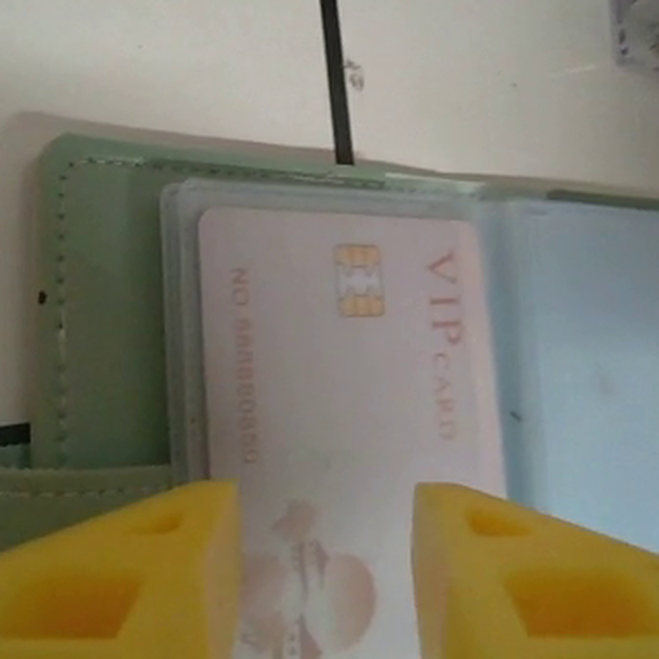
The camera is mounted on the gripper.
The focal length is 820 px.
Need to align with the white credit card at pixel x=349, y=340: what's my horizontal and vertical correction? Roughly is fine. 4 mm right, 1 mm up
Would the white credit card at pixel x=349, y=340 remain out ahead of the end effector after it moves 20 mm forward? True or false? true
